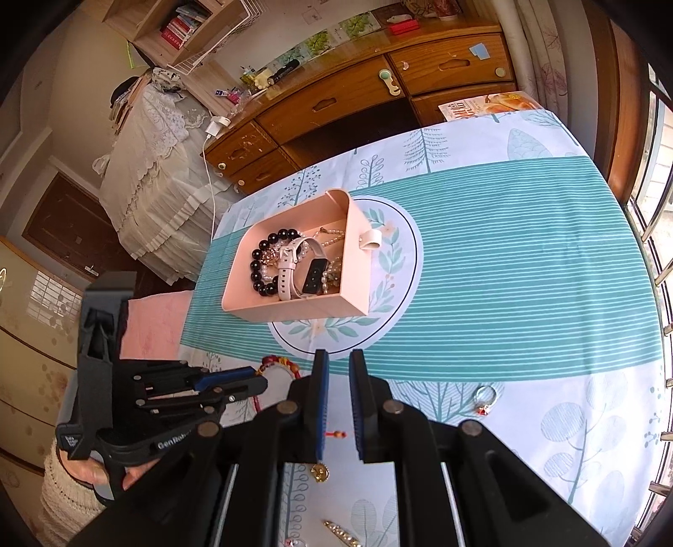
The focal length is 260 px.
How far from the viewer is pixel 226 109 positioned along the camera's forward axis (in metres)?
0.955

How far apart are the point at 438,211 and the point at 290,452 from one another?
25.0 cm

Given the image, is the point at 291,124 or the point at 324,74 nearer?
the point at 324,74

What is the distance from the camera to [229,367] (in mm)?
313

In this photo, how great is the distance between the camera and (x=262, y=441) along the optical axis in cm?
6.2

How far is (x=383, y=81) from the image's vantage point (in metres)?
0.544

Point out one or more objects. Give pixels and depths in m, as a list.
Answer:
- desk [526, 274]: 0.172 m

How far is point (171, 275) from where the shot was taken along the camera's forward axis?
79.24 inches

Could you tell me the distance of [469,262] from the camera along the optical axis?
0.673ft

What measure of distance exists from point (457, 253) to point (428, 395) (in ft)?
0.412

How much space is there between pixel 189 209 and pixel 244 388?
1.222 meters

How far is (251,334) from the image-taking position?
1.032ft

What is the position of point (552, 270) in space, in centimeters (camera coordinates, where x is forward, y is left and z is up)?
(15.8, -17.9, 1.6)

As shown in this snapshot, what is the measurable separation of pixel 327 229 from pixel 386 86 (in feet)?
1.897

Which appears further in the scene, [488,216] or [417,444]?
[488,216]

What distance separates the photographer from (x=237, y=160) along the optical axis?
906 millimetres

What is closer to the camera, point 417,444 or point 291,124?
point 417,444

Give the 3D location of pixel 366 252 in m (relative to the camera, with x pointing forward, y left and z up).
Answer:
(0.256, -0.029, 0.038)
